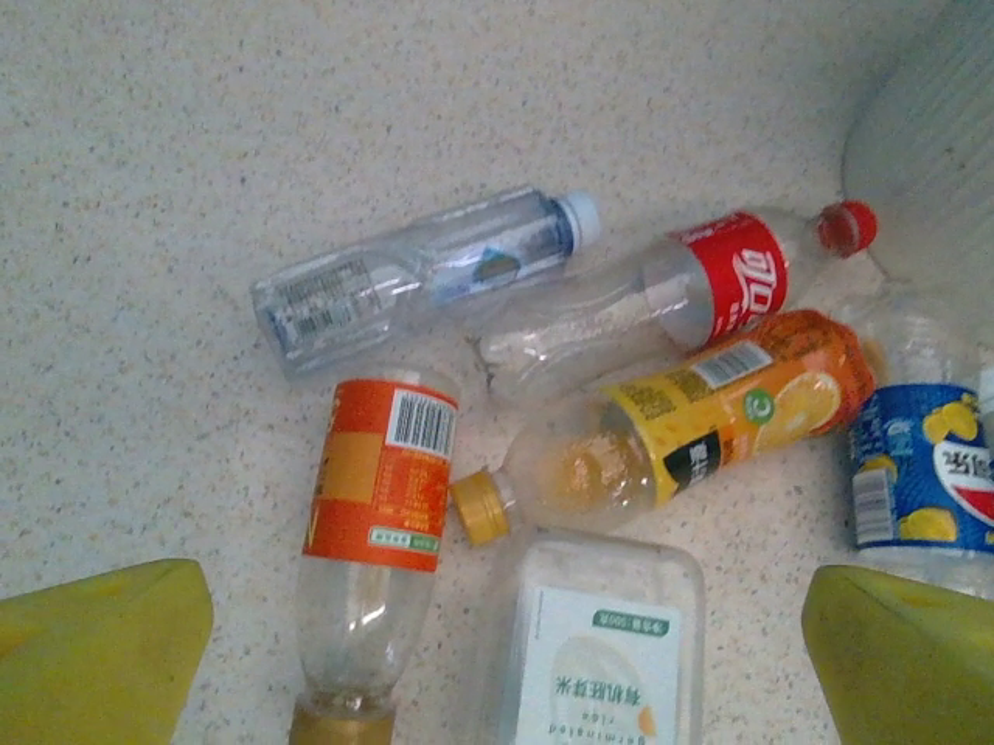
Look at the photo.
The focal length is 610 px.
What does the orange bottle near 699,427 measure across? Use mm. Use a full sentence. The physical width of the orange bottle near 699,427 comes out to 51 mm.
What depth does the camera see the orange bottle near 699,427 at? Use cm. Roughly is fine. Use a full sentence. The orange bottle near 699,427 appears at a camera distance of 26 cm.
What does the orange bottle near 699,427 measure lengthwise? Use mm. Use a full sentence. End to end, the orange bottle near 699,427 spans about 202 mm.
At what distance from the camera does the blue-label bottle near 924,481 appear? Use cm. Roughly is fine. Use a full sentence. The camera sees the blue-label bottle near 924,481 at a depth of 27 cm.
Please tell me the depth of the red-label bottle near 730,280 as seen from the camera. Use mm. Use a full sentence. The estimated depth of the red-label bottle near 730,280 from the camera is 294 mm.
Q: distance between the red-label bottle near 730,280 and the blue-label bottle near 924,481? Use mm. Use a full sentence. The straight-line distance between the red-label bottle near 730,280 and the blue-label bottle near 924,481 is 125 mm.
